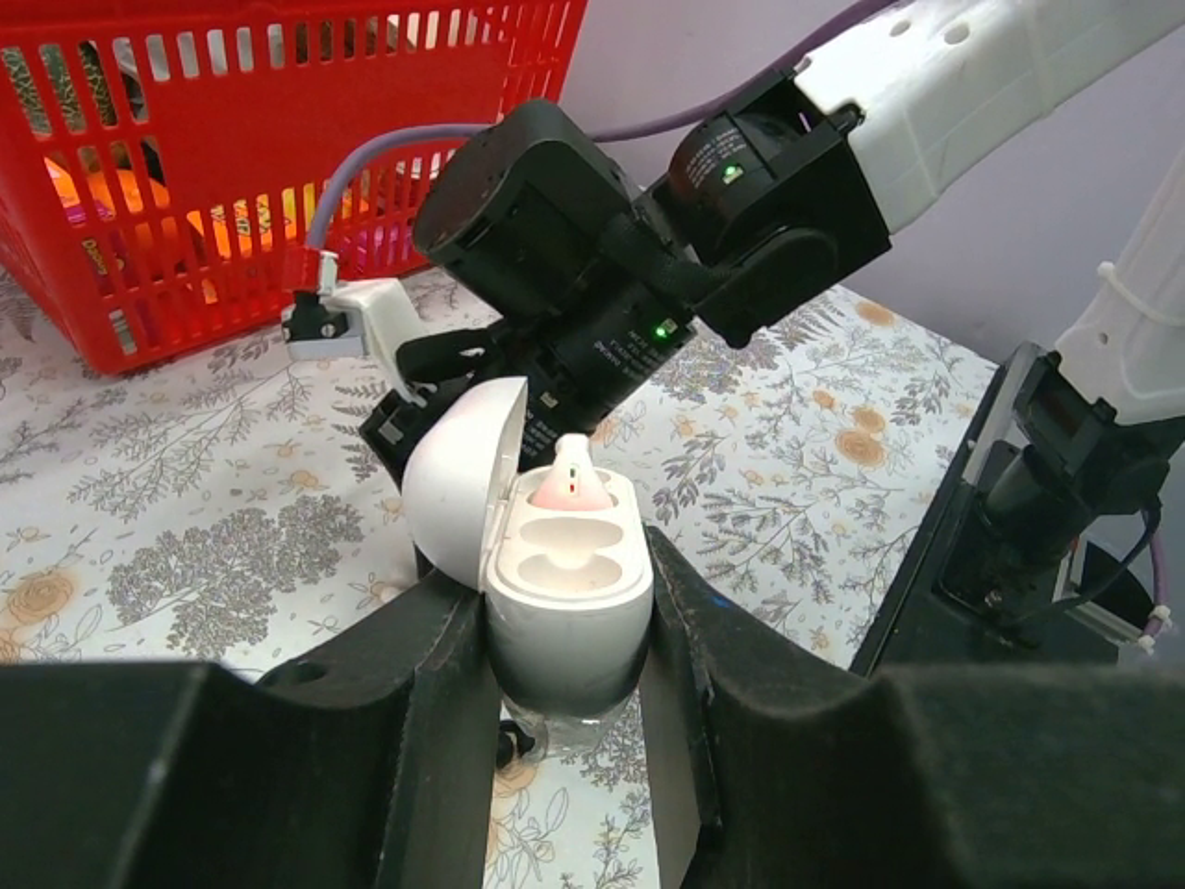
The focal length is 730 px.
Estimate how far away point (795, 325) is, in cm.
67.6
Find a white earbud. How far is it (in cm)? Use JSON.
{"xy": [574, 489], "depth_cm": 12.6}
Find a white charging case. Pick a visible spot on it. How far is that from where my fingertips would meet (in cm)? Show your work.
Where the fingertips would meet: pixel (571, 539), depth ~ 14.9 cm
White charging case: pixel (565, 578), depth ~ 10.2 cm
Ahead = object depth - fingertip depth = 10.2 - 14.9 = -4.7 cm
Right of the fingertips ~ 0.0 cm
Down from the fingertips ~ 0.0 cm
Straight-line distance = sqrt(ahead**2 + right**2 + down**2) = sqrt((-4.7)**2 + 0.0**2 + 0.0**2) = 4.7 cm
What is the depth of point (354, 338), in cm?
31.7
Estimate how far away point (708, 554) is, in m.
0.460
